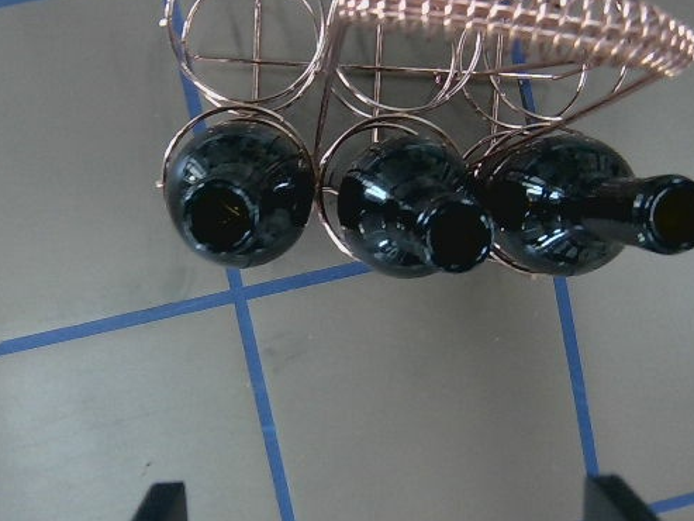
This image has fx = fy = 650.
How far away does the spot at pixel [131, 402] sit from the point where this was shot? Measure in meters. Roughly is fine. 0.48
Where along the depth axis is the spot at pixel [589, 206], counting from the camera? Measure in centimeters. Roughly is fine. 29
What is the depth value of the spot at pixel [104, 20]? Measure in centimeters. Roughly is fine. 45
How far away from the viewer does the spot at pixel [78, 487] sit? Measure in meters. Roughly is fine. 0.49
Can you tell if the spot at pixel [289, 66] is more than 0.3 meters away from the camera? Yes
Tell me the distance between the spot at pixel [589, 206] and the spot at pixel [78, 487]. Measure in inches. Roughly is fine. 16
